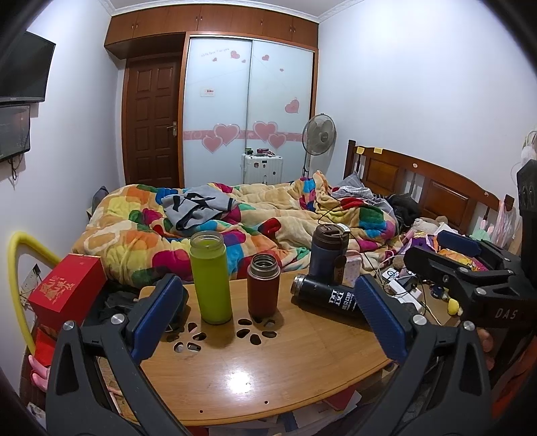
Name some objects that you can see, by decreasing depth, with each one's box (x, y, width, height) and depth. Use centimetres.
- white suitcase: [242, 154, 41, 31]; 191.8 cm
- electric fan: [302, 114, 35, 63]; 183.4 cm
- gray garment: [332, 171, 66, 55]; 95.0 cm
- gray garment: [162, 185, 75, 45]; 86.1 cm
- white power strip: [389, 279, 36, 36]; 61.4 cm
- colorful blanket: [73, 172, 323, 116]; 57.2 cm
- dark blue tumbler: [309, 224, 40, 60]; 40.8 cm
- dark red bottle: [247, 254, 34, 65]; 34.3 cm
- green bottle: [190, 231, 42, 94]; 29.7 cm

